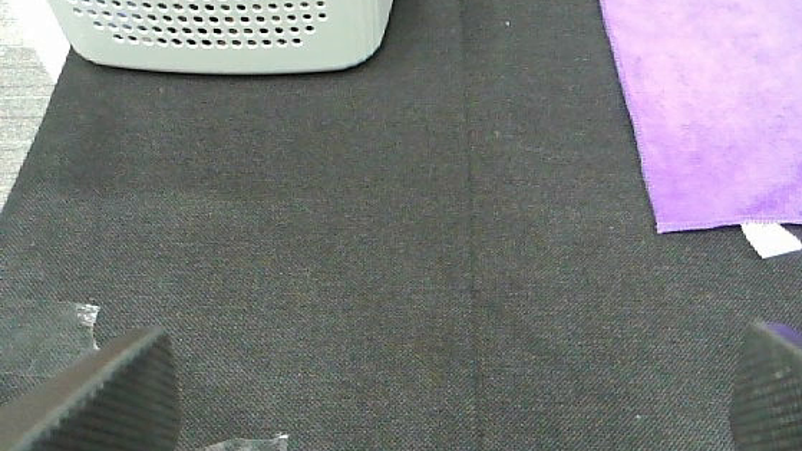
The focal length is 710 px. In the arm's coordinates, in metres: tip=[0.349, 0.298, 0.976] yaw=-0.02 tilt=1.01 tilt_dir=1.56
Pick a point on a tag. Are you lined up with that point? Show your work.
Tag: pixel (772, 240)
Going straight down, the gripper lands: below the picture
Offset right in the picture: about 0.184 m
Offset up in the picture: about 0.175 m
Picture right, in the arm's axes = (cos(yaw), sin(yaw)) = (cos(-0.02), sin(-0.02)) = (1.000, -0.020)
Picture up, in the arm's axes = (-sin(yaw), cos(yaw)) = (0.020, 1.000)
Move = offset right * picture right + offset up * picture up = 0.184 * (1.000, -0.020) + 0.175 * (0.020, 1.000) = (0.188, 0.171) m
Target = tip + move = (0.349, 0.298) + (0.188, 0.171) = (0.537, 0.469) m
Distance to move = sqrt(0.188^2 + 0.171^2) = 0.254 m
Lined up (within 0.02 m)? 0.254 >= 0.02, so no
